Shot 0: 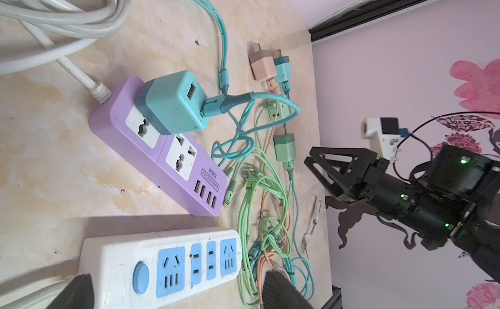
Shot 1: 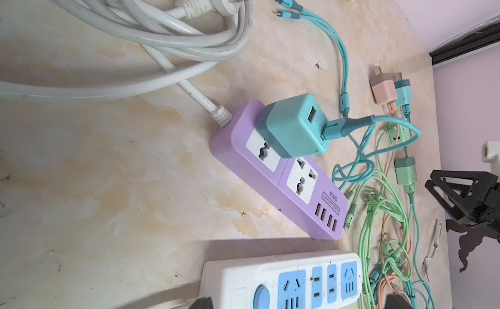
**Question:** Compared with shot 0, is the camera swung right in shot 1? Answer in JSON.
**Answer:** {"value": "no"}

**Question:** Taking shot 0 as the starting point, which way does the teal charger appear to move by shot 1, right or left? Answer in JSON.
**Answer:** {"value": "right"}

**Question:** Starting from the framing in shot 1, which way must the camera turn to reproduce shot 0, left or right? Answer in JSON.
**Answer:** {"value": "right"}

